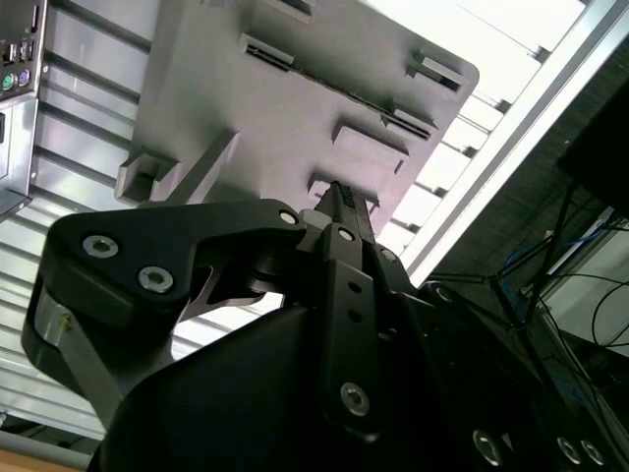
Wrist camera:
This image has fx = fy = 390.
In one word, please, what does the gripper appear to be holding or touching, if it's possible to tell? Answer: Unclear
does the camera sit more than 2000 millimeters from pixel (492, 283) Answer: nope
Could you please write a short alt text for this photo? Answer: A black robotic gripper reaches over a grey plate with raised tabs and slots, resting on a ridged metallic surface.
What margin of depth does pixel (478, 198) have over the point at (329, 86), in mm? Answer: about 54 millimeters
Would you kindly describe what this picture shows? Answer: Seen from a wrist camera, a black gripper with metal screws is positioned over a flat grey plate with slots and raised tabs, with a panel of ports at the upper left and dark cables at the right.
